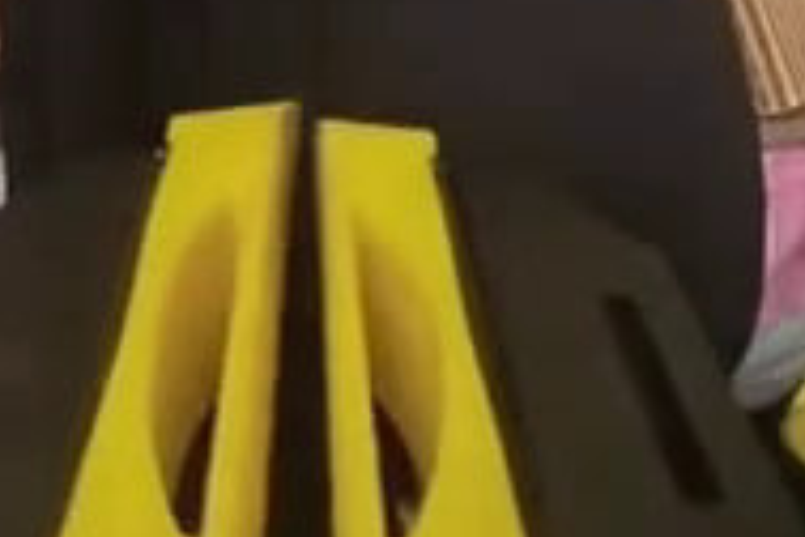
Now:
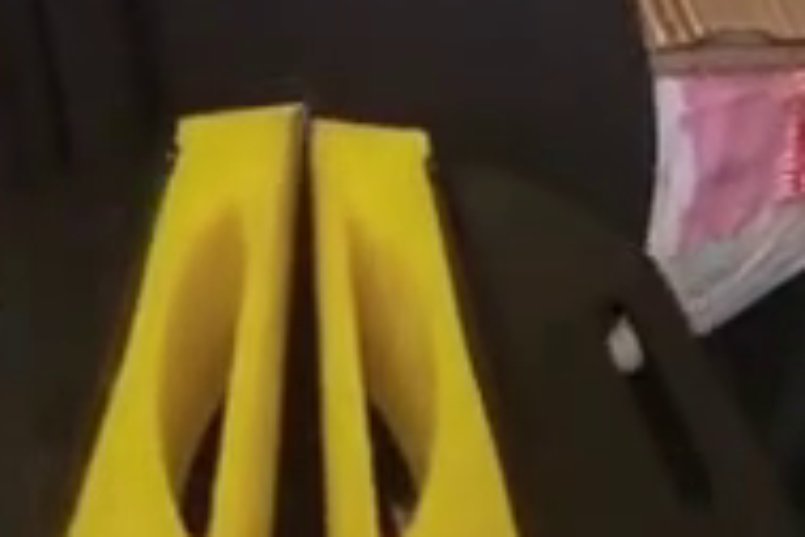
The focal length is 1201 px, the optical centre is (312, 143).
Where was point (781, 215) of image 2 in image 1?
out of view
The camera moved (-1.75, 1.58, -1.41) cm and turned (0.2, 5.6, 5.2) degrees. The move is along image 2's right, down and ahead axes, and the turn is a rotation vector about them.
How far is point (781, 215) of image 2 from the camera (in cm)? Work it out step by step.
Same point in image 1: out of view, so can't triangulate
Depth ≈ 52.2 cm
